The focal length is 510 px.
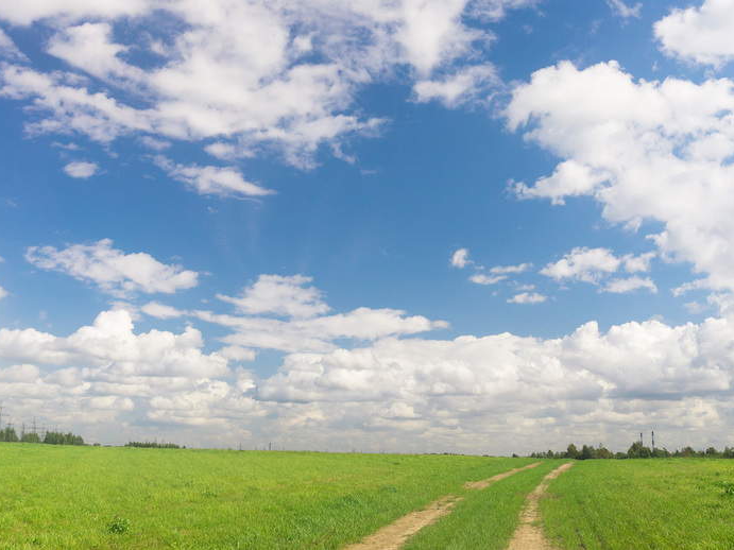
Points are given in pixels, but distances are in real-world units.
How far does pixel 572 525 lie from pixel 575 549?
4.96 m

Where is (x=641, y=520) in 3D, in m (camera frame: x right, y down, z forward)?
(11.99, 10.86, 20.98)

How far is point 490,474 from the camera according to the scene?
2194 inches

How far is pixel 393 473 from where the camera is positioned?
55.6m

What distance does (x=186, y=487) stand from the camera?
37859mm

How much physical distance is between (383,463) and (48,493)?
53.2 m

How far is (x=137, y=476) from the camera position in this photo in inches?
1873

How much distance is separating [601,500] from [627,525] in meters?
8.74

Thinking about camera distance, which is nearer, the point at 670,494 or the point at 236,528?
the point at 236,528

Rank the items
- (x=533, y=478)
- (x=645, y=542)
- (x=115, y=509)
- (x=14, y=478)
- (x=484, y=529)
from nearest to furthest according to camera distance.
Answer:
(x=645, y=542)
(x=484, y=529)
(x=115, y=509)
(x=14, y=478)
(x=533, y=478)

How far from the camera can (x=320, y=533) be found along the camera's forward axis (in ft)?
66.9

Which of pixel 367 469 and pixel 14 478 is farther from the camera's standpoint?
pixel 367 469

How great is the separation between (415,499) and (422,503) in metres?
1.29

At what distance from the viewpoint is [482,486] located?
132 feet

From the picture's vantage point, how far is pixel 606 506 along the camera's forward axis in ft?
83.7

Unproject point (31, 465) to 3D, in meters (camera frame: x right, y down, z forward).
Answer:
(-34.40, 20.16, 55.33)

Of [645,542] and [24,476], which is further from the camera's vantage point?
[24,476]

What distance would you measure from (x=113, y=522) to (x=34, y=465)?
41399 millimetres

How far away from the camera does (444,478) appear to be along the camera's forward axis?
47014mm

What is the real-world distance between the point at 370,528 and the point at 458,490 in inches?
711

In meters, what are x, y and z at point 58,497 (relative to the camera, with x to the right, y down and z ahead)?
(-17.82, 13.25, 31.10)

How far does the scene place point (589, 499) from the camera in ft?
95.3

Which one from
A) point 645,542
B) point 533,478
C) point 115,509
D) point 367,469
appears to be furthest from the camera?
point 367,469
